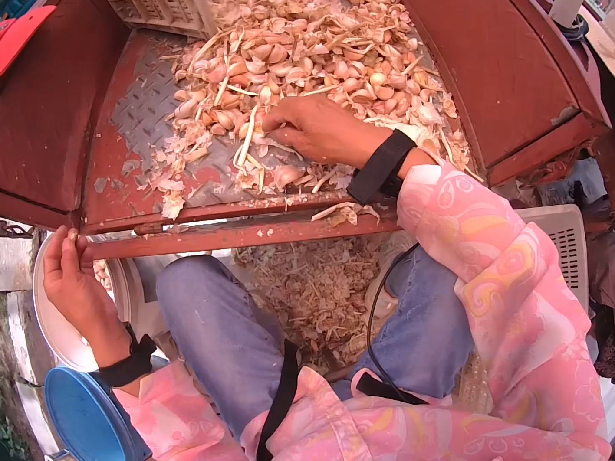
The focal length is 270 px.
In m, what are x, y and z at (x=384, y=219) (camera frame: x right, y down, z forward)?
(0.100, -0.015, 0.337)

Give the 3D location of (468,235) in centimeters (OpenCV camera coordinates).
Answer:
(14.0, 0.5, 20.3)

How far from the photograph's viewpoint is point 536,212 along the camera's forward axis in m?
0.439

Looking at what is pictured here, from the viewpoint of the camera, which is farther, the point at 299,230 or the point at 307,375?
the point at 307,375

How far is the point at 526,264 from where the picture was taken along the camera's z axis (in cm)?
17.0

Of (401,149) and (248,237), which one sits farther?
(248,237)

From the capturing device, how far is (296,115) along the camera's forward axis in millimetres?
244

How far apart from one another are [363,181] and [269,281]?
1.764ft

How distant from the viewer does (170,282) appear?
0.309 metres

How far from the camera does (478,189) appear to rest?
201 mm

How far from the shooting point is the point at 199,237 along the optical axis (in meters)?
0.311

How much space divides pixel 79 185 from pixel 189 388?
33.5 cm

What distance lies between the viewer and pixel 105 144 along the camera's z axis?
33.2 centimetres

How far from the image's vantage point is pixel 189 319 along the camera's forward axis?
11.87 inches

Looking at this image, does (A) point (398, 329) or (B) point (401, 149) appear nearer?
(B) point (401, 149)

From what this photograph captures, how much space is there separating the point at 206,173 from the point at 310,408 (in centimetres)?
35.6

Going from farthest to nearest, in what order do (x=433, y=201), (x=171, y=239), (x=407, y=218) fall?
(x=171, y=239)
(x=407, y=218)
(x=433, y=201)

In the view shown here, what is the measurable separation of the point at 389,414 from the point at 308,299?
1.438ft

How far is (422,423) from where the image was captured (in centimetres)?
18.9

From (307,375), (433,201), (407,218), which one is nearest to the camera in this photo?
(433,201)

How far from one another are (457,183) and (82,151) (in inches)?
19.75

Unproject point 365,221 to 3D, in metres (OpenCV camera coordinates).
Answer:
(0.074, -0.011, 0.336)

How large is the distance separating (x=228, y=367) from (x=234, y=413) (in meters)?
0.088
